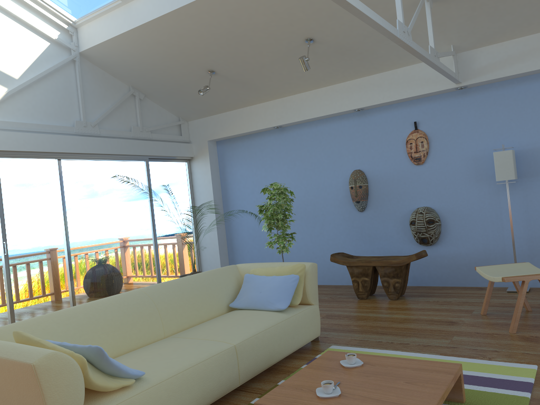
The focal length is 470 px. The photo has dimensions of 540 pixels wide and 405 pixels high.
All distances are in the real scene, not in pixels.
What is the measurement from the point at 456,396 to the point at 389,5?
350 centimetres

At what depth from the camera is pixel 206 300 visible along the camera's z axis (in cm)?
362

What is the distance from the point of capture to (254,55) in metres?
5.40

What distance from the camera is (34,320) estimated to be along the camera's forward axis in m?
2.67

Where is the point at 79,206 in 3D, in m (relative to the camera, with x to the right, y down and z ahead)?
(-2.27, 0.05, 5.58)

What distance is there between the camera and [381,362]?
2.63 metres

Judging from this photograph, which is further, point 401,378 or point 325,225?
point 325,225

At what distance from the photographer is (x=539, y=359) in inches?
117

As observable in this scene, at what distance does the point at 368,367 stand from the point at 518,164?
3.39 meters

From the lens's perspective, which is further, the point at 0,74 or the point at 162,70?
the point at 162,70

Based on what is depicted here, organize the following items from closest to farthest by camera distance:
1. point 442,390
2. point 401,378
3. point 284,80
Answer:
1. point 442,390
2. point 401,378
3. point 284,80

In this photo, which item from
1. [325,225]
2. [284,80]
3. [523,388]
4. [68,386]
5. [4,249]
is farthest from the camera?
[325,225]

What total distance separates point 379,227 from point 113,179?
3434mm

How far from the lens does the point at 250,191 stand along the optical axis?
6875 millimetres

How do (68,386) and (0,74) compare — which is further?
(0,74)

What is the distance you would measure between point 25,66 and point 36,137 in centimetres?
82

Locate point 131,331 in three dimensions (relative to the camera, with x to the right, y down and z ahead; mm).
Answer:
(-893, 832, 3006)

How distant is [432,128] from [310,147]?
5.29 feet

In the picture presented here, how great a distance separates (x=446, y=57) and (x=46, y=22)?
15.0 feet

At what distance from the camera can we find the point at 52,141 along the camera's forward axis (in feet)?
17.3

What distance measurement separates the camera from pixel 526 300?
407 centimetres

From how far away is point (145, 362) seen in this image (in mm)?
2605

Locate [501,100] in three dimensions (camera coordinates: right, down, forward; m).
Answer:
(2.46, -1.08, 4.97)
